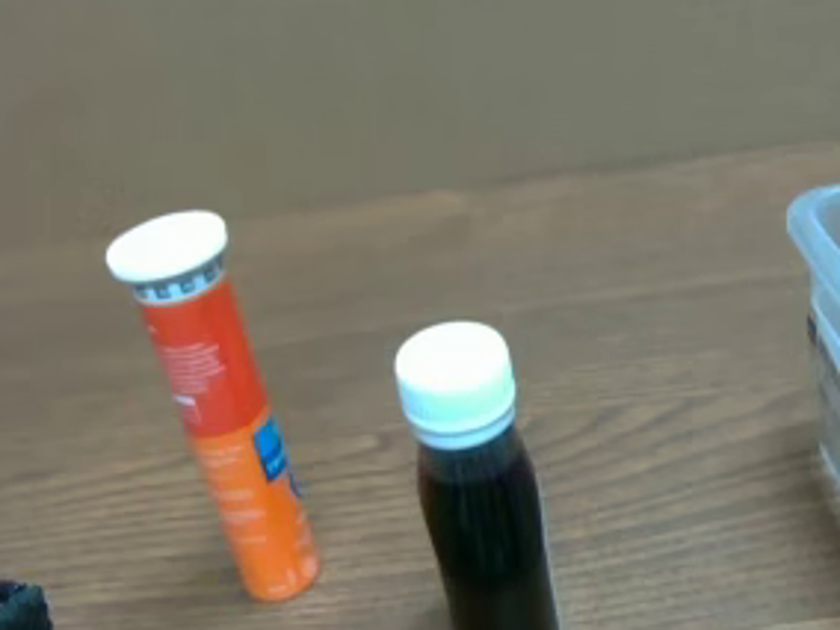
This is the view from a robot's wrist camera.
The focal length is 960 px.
Operator: How about the white cap @ (454,359), does it exceed 0.01 metres across?
Robot: yes
Operator: If I'm looking through this camera, how far away is the white cap @ (454,359)? Measure in meters. A rough figure will do. Just the number.
Robot: 0.25
